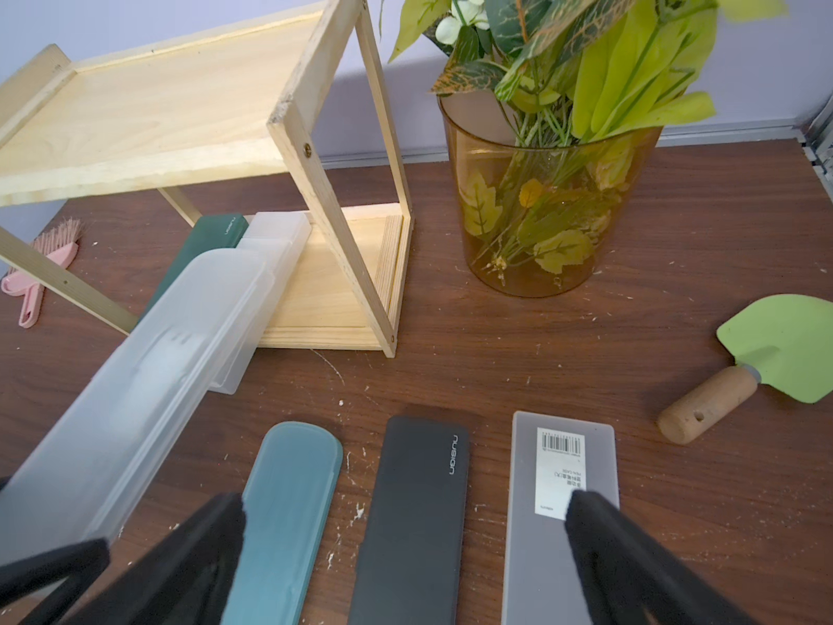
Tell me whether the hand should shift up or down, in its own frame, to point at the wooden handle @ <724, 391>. down
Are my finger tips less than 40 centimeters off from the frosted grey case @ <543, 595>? yes
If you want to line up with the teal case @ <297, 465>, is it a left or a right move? left
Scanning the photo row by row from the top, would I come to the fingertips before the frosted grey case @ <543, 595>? yes
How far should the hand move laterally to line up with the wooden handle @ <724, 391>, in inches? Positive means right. 9.5
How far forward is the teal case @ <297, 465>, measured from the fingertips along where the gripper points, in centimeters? 15.6
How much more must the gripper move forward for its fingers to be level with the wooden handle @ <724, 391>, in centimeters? 14.2
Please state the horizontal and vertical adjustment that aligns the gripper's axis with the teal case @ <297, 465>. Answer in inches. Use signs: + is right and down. (-3.2, 6.3)
